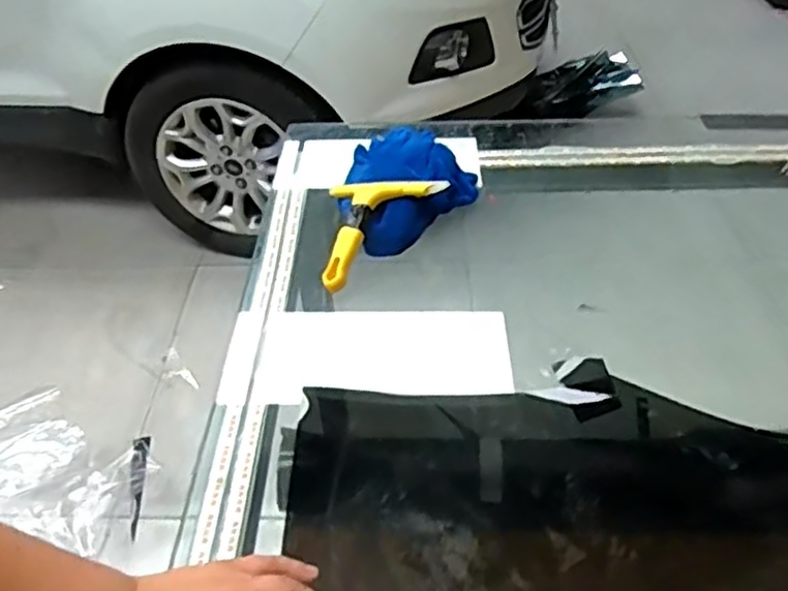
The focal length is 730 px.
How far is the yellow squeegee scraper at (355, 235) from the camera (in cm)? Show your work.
Endpoints: (330, 294), (447, 181)
Real size ≈ 16.9 cm
Size in the image = sqrt((447 - 330)^2 + (294 - 181)^2) = 163 px
Depth = focal length * real size / size in the image = 730 * 16.9 / 163 = 75.7 cm
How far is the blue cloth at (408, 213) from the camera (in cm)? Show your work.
Endpoints: (364, 251), (474, 173)
Real size ≈ 15.5 cm
Size in the image = sqrt((474 - 364)^2 + (251 - 173)^2) = 135 px
Depth = focal length * real size / size in the image = 730 * 15.5 / 135 = 83.8 cm
